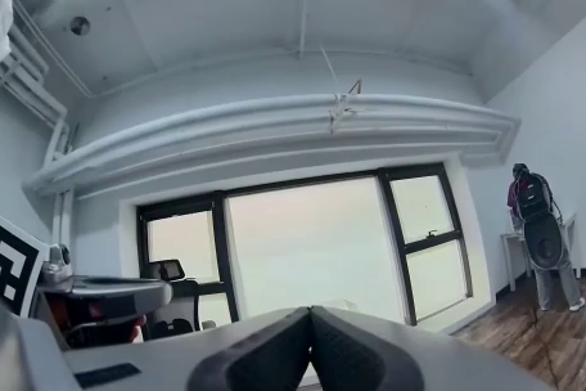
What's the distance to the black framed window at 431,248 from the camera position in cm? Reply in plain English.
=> The black framed window at 431,248 lies at roughly 197 centimetres from the camera.
